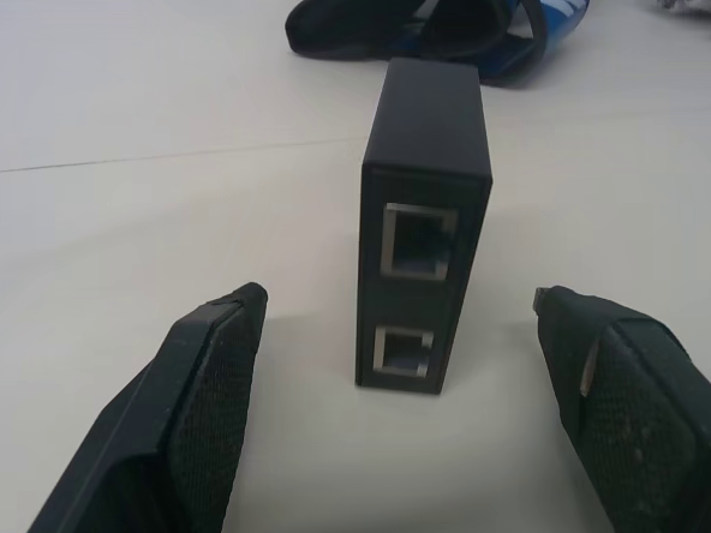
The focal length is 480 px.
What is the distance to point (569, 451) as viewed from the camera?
0.300ft

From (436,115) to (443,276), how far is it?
3.0 centimetres

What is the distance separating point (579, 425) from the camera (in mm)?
78

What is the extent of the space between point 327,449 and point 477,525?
1.21 inches

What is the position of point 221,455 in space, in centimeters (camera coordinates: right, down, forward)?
(-2.1, 3.0, 7.4)

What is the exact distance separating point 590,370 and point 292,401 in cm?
5.8

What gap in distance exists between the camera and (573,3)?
0.738ft

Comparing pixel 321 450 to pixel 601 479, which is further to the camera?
pixel 321 450

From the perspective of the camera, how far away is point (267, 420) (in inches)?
3.81

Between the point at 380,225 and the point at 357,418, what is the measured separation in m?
0.044

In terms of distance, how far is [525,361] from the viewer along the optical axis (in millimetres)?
106

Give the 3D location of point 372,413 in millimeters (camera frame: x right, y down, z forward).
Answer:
(4, 31, 100)

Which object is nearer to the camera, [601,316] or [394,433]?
[601,316]

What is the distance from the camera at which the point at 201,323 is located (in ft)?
0.251

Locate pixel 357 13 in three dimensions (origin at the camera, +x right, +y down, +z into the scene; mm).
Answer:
(1, -131, 242)

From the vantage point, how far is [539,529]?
81 millimetres

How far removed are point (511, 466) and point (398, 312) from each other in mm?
38

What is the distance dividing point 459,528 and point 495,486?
11mm

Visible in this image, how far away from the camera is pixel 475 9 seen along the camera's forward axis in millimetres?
222

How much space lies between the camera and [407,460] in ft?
0.304
